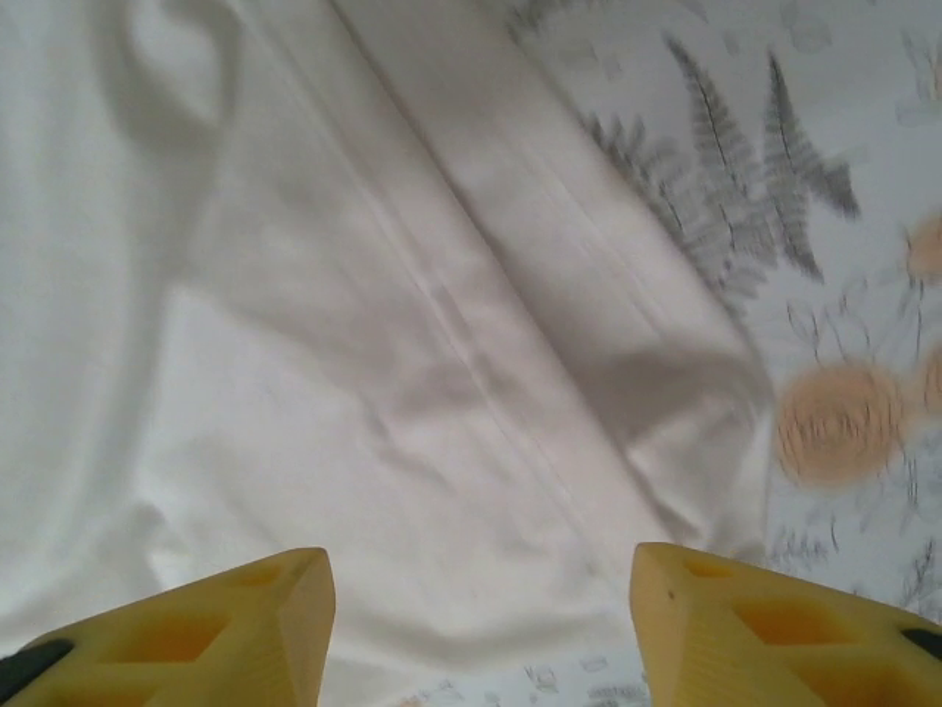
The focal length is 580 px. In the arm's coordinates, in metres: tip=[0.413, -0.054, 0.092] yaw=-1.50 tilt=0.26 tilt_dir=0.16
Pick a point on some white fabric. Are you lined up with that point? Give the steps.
White fabric: pixel (273, 346)
Spot straight below the gripper: (485, 426)
Offset right in the image ≈ -0.061 m
Offset up in the image ≈ 0.024 m
Image right, in the arm's axes = (cos(yaw), sin(yaw)) = (cos(-1.50), sin(-1.50)) = (0.071, -0.997)
Image up, in the arm's axes = (-sin(yaw), cos(yaw)) = (0.997, 0.071)
Move = offset right × image right + offset up × image up = -0.061 × (0.071, -0.997) + 0.024 × (0.997, 0.071) = (0.020, 0.063) m
New position = tip + move = (0.413, -0.054) + (0.020, 0.063) = (0.433, 0.009) m
Length of the move = √(0.020² + 0.063²) = 0.066 m
Lined up (within 0.02 m)? 0.066 ≥ 0.02, so no
